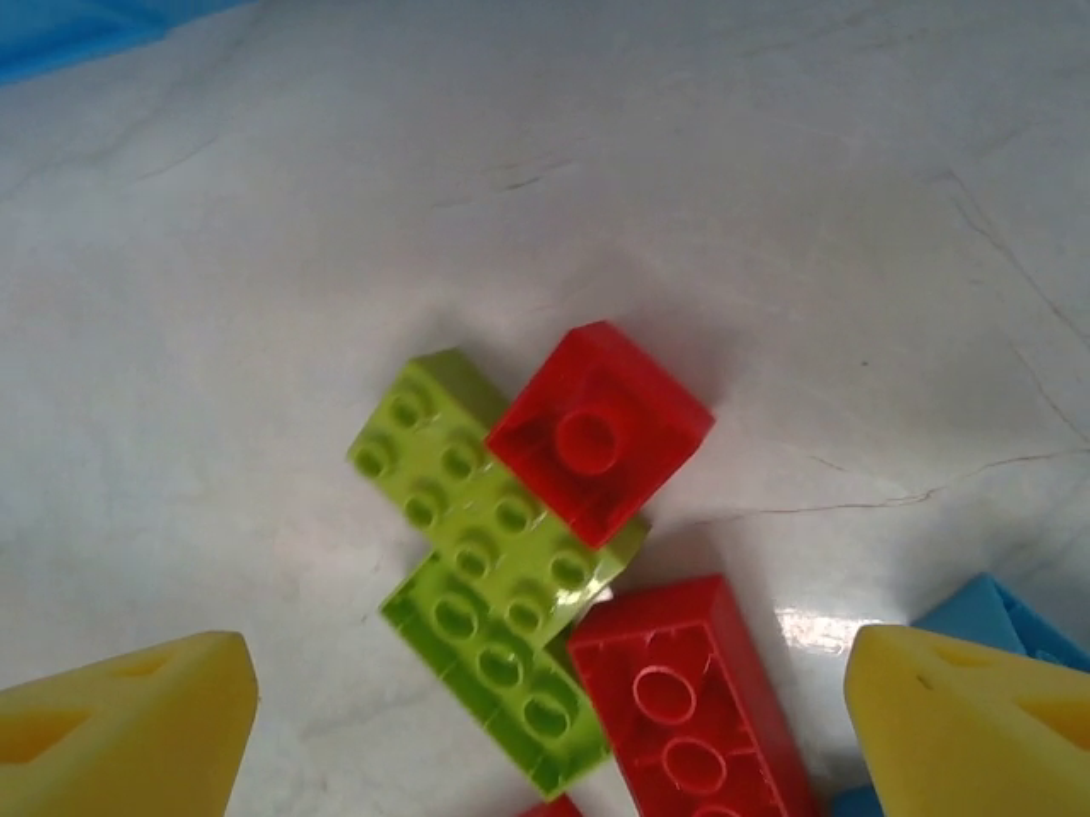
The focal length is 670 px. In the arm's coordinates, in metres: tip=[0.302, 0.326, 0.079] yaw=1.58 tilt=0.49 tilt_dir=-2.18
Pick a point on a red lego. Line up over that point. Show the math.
Red lego: pixel (668, 662)
Where the gripper would land: (650, 528)
Error right in the image ≈ 0.007 m
Error up in the image ≈ -0.023 m
Image right, in the arm's axes = (cos(yaw), sin(yaw)) = (cos(1.58), sin(1.58)) = (-0.009, 1.000)
Image up, in the arm's axes = (-sin(yaw), cos(yaw)) = (-1.000, -0.009)
Move = error right * image right + error up * image up = 0.007 * (-0.009, 1.000) + (-0.023) * (-1.000, -0.009) = (0.023, 0.007) m
Target = tip + move = (0.302, 0.326) + (0.023, 0.007) = (0.325, 0.333) m
Distance to move = sqrt(0.023^2 + 0.007^2) = 0.024 m
Already lined up (within 0.02 m)? 0.024 >= 0.02, so no
